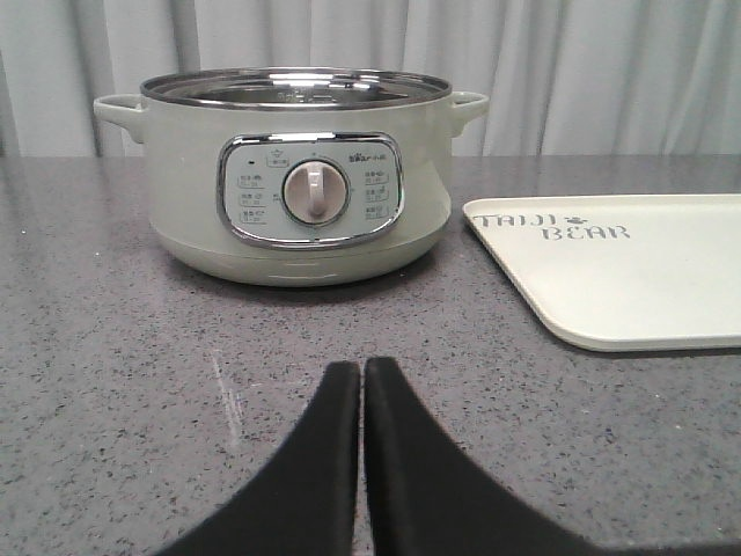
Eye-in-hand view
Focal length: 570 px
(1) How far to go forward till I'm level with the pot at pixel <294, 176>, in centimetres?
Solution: I'd say 24.0 centimetres.
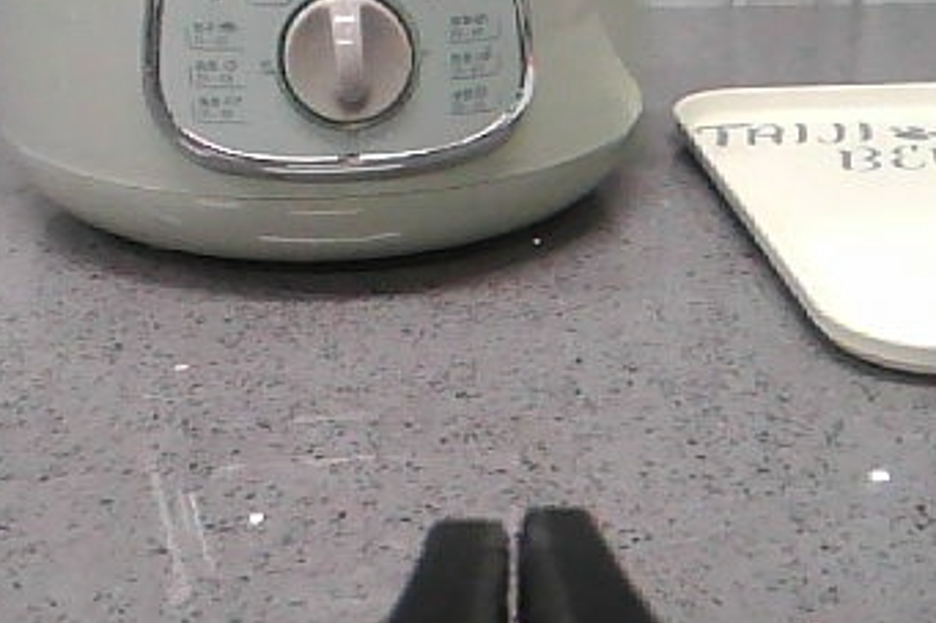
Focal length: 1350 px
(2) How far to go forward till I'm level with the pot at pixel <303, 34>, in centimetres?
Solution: I'd say 30.0 centimetres.
